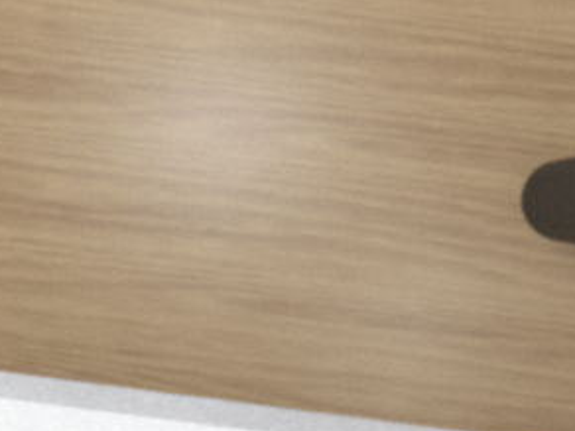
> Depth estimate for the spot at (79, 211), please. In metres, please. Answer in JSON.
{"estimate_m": 1.101}
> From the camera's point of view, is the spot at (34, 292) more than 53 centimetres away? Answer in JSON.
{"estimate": true}
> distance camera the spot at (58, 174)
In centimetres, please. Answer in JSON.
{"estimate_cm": 110.1}
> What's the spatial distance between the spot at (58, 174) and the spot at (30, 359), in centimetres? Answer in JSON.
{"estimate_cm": 20.4}
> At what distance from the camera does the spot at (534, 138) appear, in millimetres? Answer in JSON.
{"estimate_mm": 1080}
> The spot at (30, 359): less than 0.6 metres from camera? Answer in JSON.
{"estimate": false}
